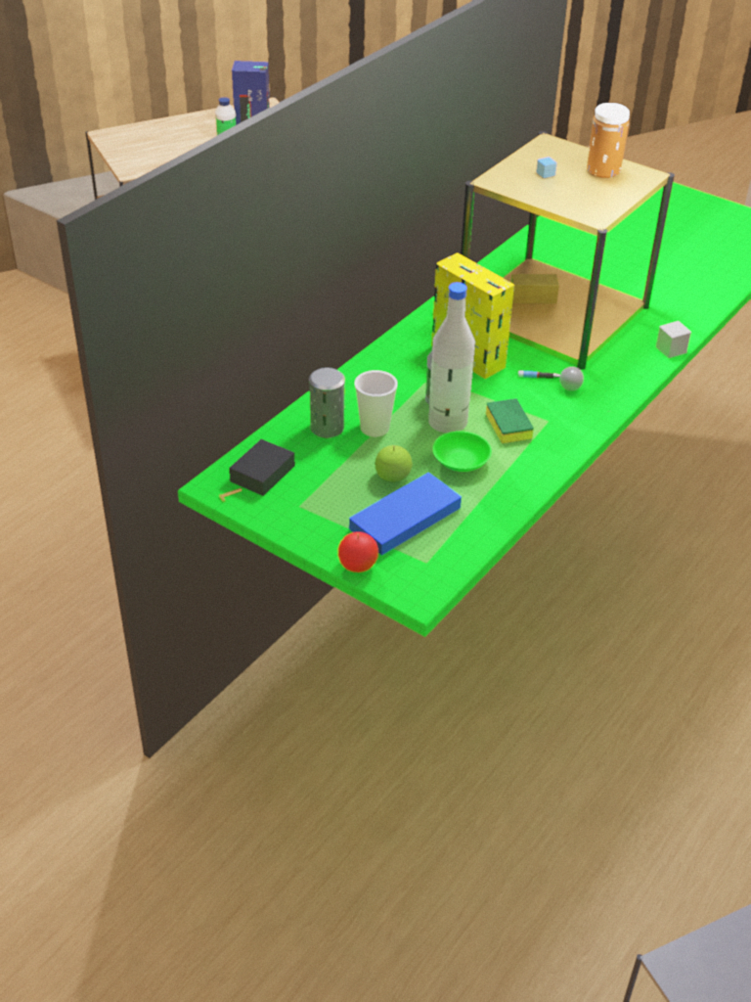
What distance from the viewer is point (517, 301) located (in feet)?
9.072

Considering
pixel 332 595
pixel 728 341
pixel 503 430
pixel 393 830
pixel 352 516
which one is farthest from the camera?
pixel 728 341

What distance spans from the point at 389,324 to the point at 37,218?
5.926ft

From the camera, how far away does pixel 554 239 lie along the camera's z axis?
3005mm

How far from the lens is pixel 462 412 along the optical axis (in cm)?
242.9

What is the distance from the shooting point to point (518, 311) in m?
2.745

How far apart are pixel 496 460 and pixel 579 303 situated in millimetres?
559

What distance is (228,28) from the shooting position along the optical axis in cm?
439.3

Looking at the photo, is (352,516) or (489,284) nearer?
(352,516)

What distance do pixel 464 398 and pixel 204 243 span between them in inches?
22.24

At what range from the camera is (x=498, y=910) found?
2.730 m

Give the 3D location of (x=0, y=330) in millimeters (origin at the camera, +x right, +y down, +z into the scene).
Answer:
(-1261, -574, 4308)

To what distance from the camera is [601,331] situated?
269.6 centimetres

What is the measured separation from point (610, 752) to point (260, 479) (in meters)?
1.251

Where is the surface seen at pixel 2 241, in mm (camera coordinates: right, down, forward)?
(-1312, -913, 4505)

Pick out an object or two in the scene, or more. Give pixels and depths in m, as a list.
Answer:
- block (546, 167): 2.547 m

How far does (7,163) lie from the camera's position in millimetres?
4340

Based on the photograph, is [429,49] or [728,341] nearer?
[429,49]
